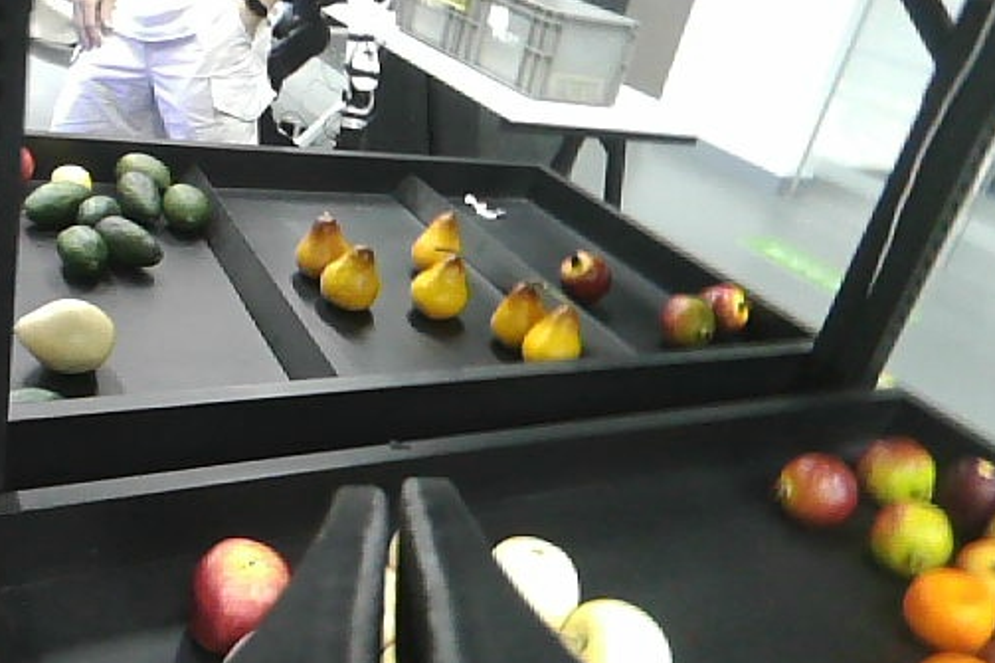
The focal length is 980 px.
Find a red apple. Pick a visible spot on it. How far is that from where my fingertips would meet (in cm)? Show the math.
Where the fingertips would meet: pixel (398, 546), depth ~ 12.0 cm
Red apple: pixel (586, 276), depth ~ 142.5 cm
Ahead = object depth - fingertip depth = 142.5 - 12.0 = 130.5 cm
Right of the fingertips ~ 27.7 cm
Down from the fingertips ~ -6.8 cm
Straight-line distance = sqrt(ahead**2 + right**2 + down**2) = sqrt(130.5**2 + 27.7**2 + (-6.8)**2) = 133.6 cm
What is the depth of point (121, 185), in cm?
138.9
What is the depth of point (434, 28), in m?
2.79
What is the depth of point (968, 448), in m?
1.17
